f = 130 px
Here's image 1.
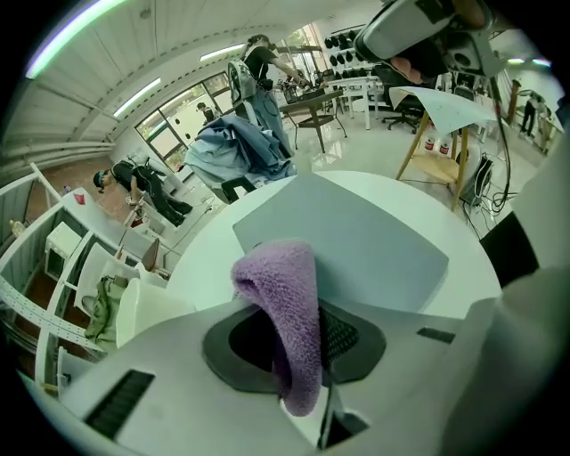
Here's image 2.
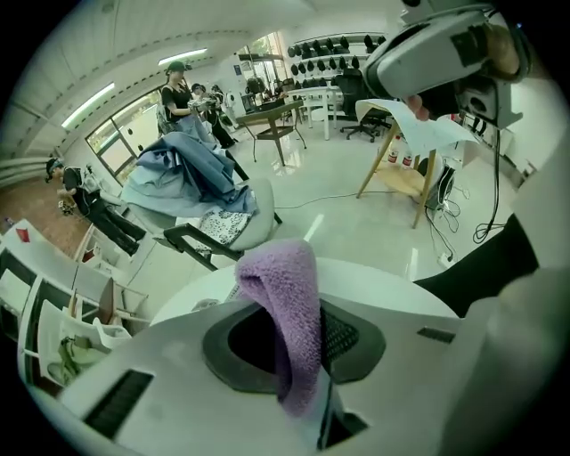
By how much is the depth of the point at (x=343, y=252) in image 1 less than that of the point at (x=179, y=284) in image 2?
0.775 meters
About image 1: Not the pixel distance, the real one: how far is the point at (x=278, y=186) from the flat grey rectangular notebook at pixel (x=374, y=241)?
0.183 meters
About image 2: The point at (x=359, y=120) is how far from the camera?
0.691 meters
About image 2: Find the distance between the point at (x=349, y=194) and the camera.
1.091 meters
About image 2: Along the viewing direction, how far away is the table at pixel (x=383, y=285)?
0.113 meters
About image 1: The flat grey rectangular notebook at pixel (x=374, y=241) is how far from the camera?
0.113 meters
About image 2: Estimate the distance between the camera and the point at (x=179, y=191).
0.493 meters
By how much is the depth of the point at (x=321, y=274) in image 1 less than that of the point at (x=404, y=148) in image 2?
0.564 meters
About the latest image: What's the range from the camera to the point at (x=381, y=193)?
1.023 meters
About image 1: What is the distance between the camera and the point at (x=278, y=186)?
0.240 meters
